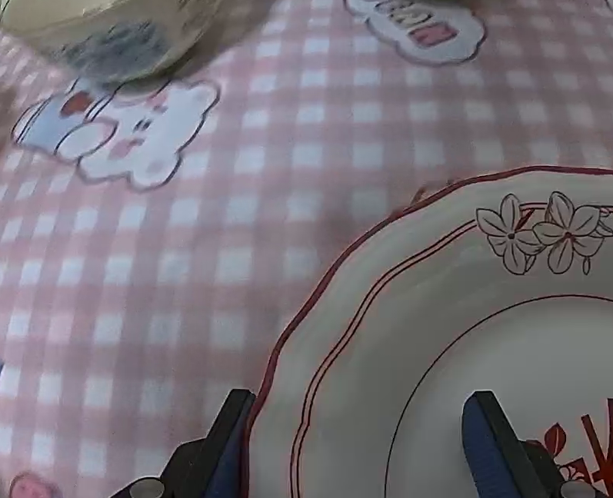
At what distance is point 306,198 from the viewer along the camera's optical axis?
0.582 feet

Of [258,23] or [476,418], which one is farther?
[258,23]

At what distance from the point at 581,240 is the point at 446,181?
0.061 metres

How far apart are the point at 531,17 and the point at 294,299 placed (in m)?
0.203

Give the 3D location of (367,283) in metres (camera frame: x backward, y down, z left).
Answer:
(-0.117, 0.009, -0.015)

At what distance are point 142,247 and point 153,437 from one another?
7.4cm

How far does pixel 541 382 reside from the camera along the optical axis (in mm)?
121

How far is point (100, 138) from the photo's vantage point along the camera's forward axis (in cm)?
21.6

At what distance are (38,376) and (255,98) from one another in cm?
15.1

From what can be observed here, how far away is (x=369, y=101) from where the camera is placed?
198mm

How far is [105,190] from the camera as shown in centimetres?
19.7

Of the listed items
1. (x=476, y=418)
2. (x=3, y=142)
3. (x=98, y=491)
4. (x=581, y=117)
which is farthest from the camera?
(x=3, y=142)

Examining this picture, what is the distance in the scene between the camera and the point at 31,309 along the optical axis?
0.572 ft

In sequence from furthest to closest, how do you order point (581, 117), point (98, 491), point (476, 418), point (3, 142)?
point (3, 142), point (581, 117), point (98, 491), point (476, 418)

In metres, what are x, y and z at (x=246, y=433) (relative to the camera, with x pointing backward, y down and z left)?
(-0.100, 0.041, 0.014)

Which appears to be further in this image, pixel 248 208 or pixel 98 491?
pixel 248 208

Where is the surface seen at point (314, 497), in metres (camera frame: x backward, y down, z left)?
(-0.099, 0.057, -0.001)

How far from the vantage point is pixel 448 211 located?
0.404 feet

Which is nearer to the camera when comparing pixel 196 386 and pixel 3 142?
pixel 196 386

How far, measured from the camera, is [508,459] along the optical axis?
0.271 ft

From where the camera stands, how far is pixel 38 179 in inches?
8.31

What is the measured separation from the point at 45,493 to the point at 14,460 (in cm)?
2.0

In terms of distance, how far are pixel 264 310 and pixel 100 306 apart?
6.7cm
